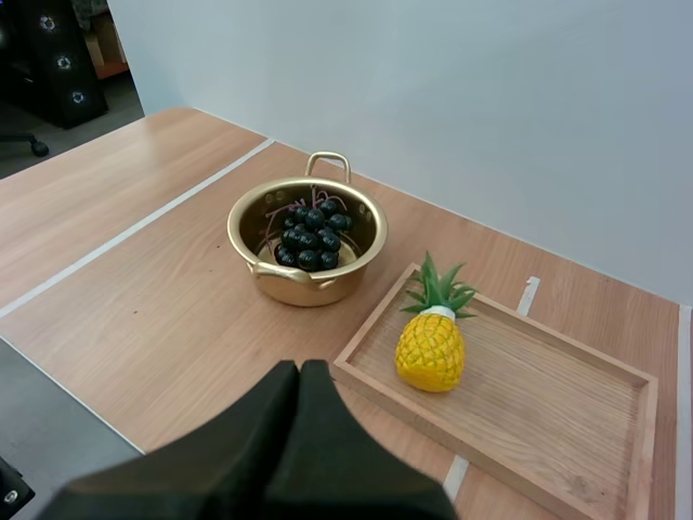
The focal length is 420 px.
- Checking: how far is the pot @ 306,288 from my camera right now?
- 402 millimetres
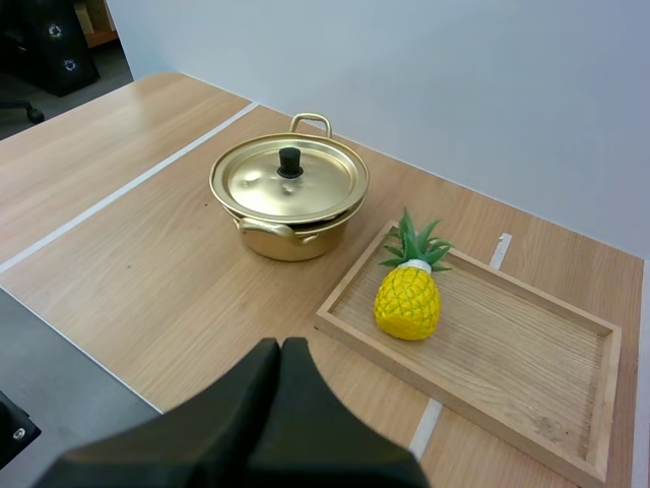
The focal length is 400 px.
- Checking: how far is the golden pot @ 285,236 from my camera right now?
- 369 millimetres
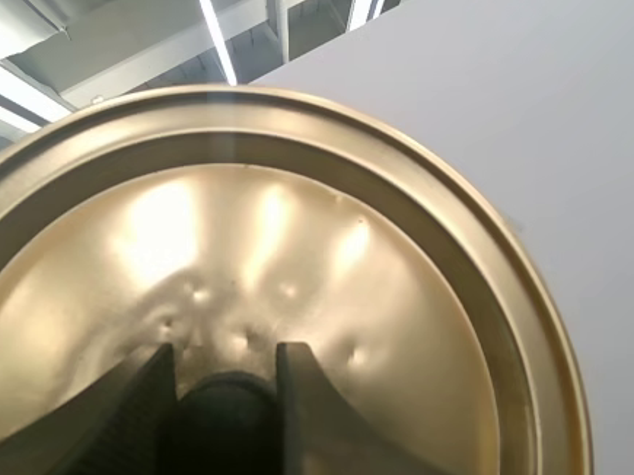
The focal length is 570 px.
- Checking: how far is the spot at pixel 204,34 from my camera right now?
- 3578 millimetres
